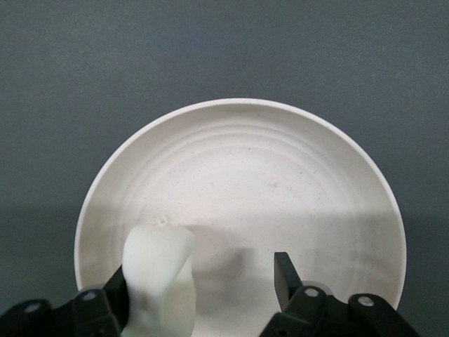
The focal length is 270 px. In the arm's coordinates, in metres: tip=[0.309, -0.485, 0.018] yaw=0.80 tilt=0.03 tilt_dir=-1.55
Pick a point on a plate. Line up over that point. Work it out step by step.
Plate: pixel (280, 182)
Going straight down, the gripper lands at: (212, 257)
Gap right in the image ≈ 0.046 m
Gap up in the image ≈ 0.052 m
Image right, in the arm's axes = (cos(yaw), sin(yaw)) = (cos(0.80), sin(0.80)) = (0.697, 0.717)
Image up, in the arm's axes = (-sin(yaw), cos(yaw)) = (-0.717, 0.697)
Move = gap right * image right + gap up * image up = 0.046 * (0.697, 0.717) + 0.052 * (-0.717, 0.697) = (-0.005, 0.069) m
New position = tip + move = (0.309, -0.485) + (-0.005, 0.069) = (0.304, -0.416) m
Distance to move = sqrt((-0.005)^2 + 0.069^2) = 0.069 m
Lined up to begin with (within 0.02 m)? 0.069 >= 0.02, so no
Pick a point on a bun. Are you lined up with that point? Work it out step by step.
Bun: pixel (159, 277)
Going straight down, the gripper lands at: (212, 257)
Gap right in the image ≈ -0.020 m
Gap up in the image ≈ 0.017 m (as if seen from straight overhead; perspective puts the point's pixel below the landing spot)
Image right, in the arm's axes = (cos(yaw), sin(yaw)) = (cos(0.80), sin(0.80)) = (0.697, 0.717)
Image up, in the arm's axes = (-sin(yaw), cos(yaw)) = (-0.717, 0.697)
Move = gap right * image right + gap up * image up = -0.020 * (0.697, 0.717) + 0.017 * (-0.717, 0.697) = (-0.026, -0.002) m
New position = tip + move = (0.309, -0.485) + (-0.026, -0.002) = (0.283, -0.487) m
Distance to move = sqrt((-0.026)^2 + (-0.002)^2) = 0.026 m
Lined up (within 0.02 m)? 0.026 >= 0.02, so no
